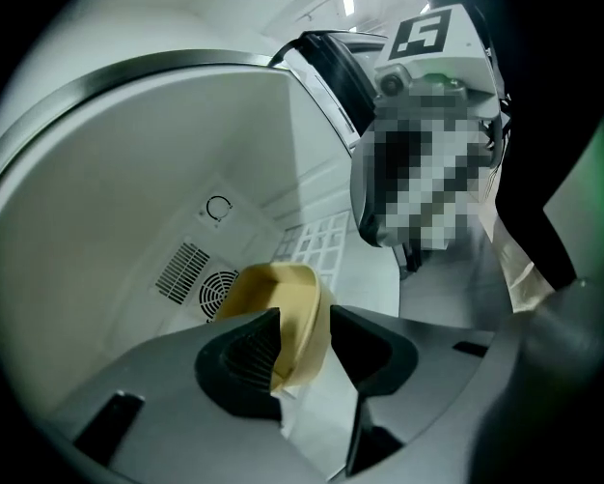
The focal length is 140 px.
I want to know how far point (x=301, y=169) is from point (x=254, y=174). Report lengths in millimetres. Reply in plain English.
The distance from point (x=301, y=169) to point (x=254, y=174) is 83 millimeters.
Which has the larger distance to the camera, point (x=266, y=232) or point (x=184, y=243)? Reply in plain English.
Of point (x=266, y=232) and point (x=184, y=243), the one farther from the camera is point (x=266, y=232).
distance from camera to point (x=240, y=182) (millimetres)? Reply in plain English.
Along the camera's viewing axis, point (x=240, y=182) is 238 millimeters out.
Which sits in front relative to the camera, point (x=273, y=245) or point (x=301, y=169)? Reply in plain English.
Depth-wise, of point (x=273, y=245) and point (x=301, y=169), the nearer is point (x=301, y=169).
Which lies at the greater depth: point (x=322, y=136) or point (x=254, y=174)? Reply in plain English.
For point (x=322, y=136) versus point (x=254, y=174), the deeper object is point (x=254, y=174).
